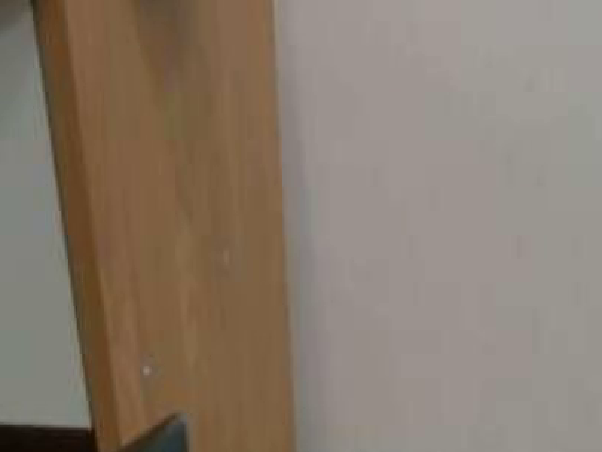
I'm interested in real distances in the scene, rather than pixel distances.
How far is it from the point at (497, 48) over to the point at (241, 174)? 25.3 cm
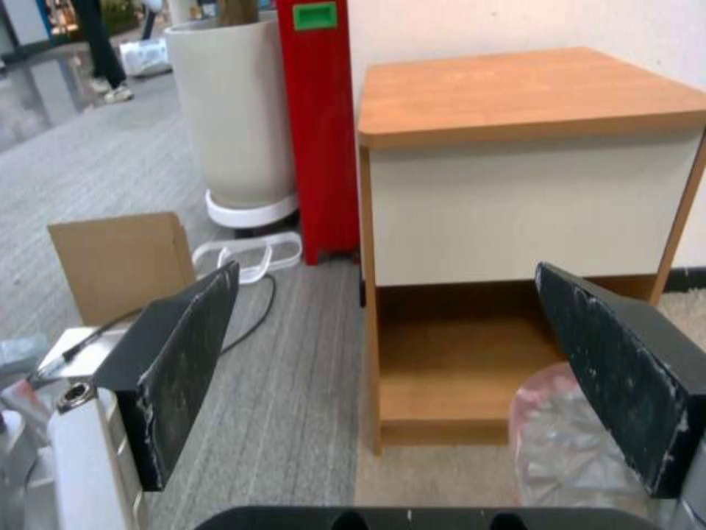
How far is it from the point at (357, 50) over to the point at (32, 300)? 109.1 cm
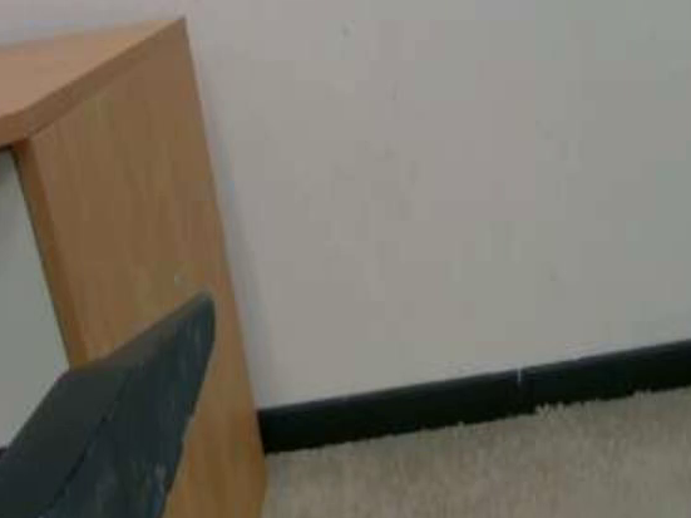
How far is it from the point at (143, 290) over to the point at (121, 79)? 12.7 cm
